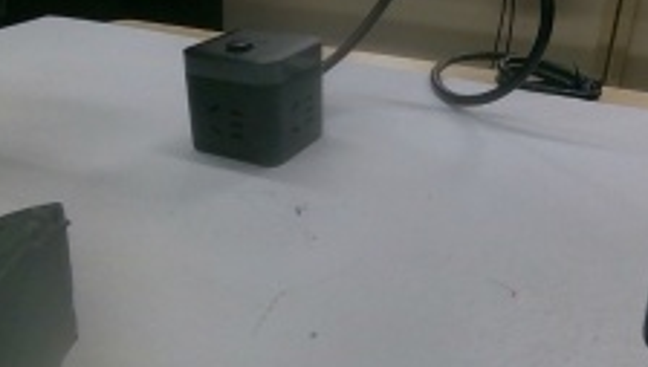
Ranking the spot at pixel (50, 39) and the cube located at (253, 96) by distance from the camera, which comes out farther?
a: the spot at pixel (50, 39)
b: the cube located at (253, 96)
a

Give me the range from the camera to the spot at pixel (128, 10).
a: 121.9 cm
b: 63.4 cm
a

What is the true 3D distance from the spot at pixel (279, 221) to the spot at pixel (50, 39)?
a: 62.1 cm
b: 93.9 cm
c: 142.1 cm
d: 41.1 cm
d

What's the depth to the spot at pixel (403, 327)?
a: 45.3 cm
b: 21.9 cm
b

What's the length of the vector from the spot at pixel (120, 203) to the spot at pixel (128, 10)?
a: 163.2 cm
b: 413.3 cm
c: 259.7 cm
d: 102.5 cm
d

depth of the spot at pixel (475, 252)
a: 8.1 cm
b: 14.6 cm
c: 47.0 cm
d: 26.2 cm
d

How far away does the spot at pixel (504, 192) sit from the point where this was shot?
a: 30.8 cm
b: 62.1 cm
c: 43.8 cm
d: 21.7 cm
a

